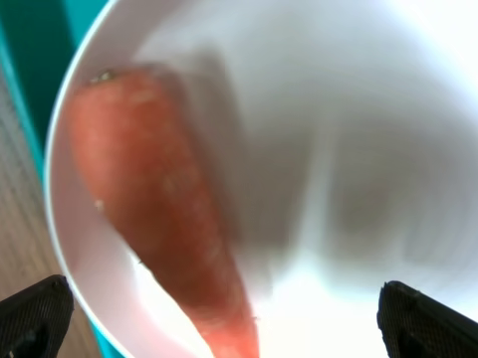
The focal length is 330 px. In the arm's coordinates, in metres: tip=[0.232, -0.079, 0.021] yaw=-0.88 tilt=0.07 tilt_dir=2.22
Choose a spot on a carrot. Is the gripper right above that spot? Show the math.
Carrot: at (146, 182)
Spot straight below the gripper: (224, 279)
Offset right in the picture ~ -0.018 m
Offset up in the picture ~ 0.037 m
Picture right, in the arm's axes = (cos(yaw), sin(yaw)) = (cos(-0.88), sin(-0.88)) = (0.637, -0.771)
Picture up, in the arm's axes = (-sin(yaw), cos(yaw)) = (0.771, 0.637)
Move = offset right * picture right + offset up * picture up = -0.018 * (0.637, -0.771) + 0.037 * (0.771, 0.637) = (0.017, 0.037) m
Target = tip + move = (0.232, -0.079) + (0.017, 0.037) = (0.249, -0.042) m
Length of the move = sqrt(0.017**2 + 0.037**2) = 0.041 m
Lined up (within 0.02 m)? 0.041 >= 0.02, so no
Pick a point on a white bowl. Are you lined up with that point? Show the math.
White bowl: at (367, 122)
Spot straight below the gripper: (224, 279)
Offset right in the picture ~ 0.041 m
Offset up in the picture ~ 0.045 m
Picture right, in the arm's axes = (cos(yaw), sin(yaw)) = (cos(-0.88), sin(-0.88)) = (0.637, -0.771)
Picture up, in the arm's axes = (-sin(yaw), cos(yaw)) = (0.771, 0.637)
Move = offset right * picture right + offset up * picture up = 0.041 * (0.637, -0.771) + 0.045 * (0.771, 0.637) = (0.061, -0.003) m
Target = tip + move = (0.232, -0.079) + (0.061, -0.003) = (0.293, -0.082) m
Length of the move = sqrt(0.061**2 + (-0.003)**2) = 0.061 m
Lined up (within 0.02 m)? 0.061 >= 0.02, so no
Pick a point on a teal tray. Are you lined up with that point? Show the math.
Teal tray: at (38, 28)
Spot straight below the gripper: (224, 279)
Offset right in the picture ~ -0.053 m
Offset up in the picture ~ 0.071 m
Picture right, in the arm's axes = (cos(yaw), sin(yaw)) = (cos(-0.88), sin(-0.88)) = (0.637, -0.771)
Picture up, in the arm's axes = (-sin(yaw), cos(yaw)) = (0.771, 0.637)
Move = offset right * picture right + offset up * picture up = -0.053 * (0.637, -0.771) + 0.071 * (0.771, 0.637) = (0.021, 0.086) m
Target = tip + move = (0.232, -0.079) + (0.021, 0.086) = (0.253, 0.007) m
Length of the move = sqrt(0.021**2 + 0.086**2) = 0.089 m
Lined up (within 0.02 m)? 0.089 >= 0.02, so no
